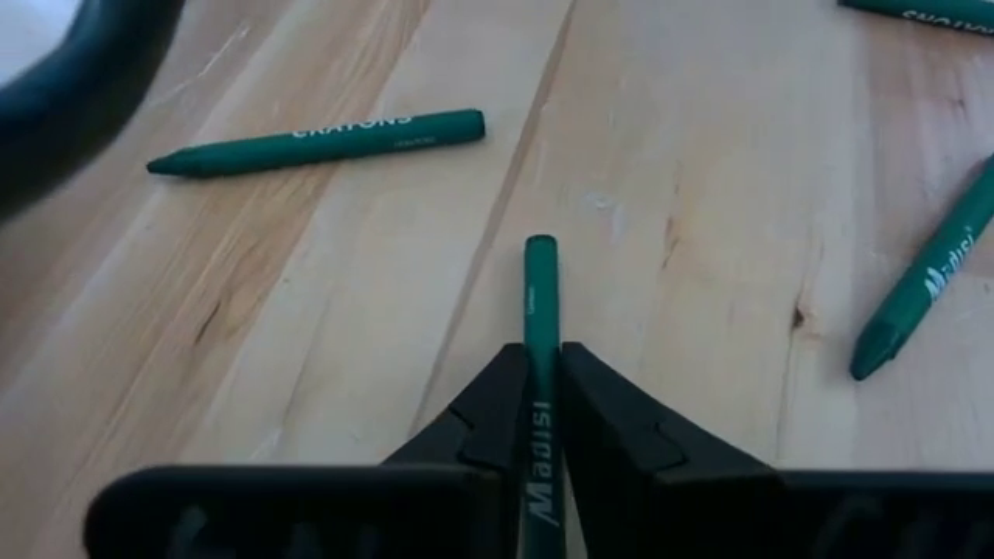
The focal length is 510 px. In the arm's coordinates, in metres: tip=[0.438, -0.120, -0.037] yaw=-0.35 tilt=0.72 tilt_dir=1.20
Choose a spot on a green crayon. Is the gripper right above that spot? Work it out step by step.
Green crayon: at (538, 367)
Where the gripper would land: (546, 372)
Offset right in the picture ≈ -0.004 m
Offset up in the picture ≈ -0.006 m
Picture right, in the arm's axes = (cos(yaw), sin(yaw)) = (cos(-0.35), sin(-0.35)) = (0.939, -0.343)
Picture up, in the arm's axes = (-sin(yaw), cos(yaw)) = (0.343, 0.939)
Move = offset right × picture right + offset up × picture up = -0.004 × (0.939, -0.343) + (-0.006) × (0.343, 0.939) = (-0.006, -0.004) m
New position = tip + move = (0.438, -0.120) + (-0.006, -0.004) = (0.432, -0.124) m
Length of the move = √((-0.006)² + (-0.004)²) = 0.007 m
Lined up (within 0.02 m)? 0.007 < 0.02, so yes
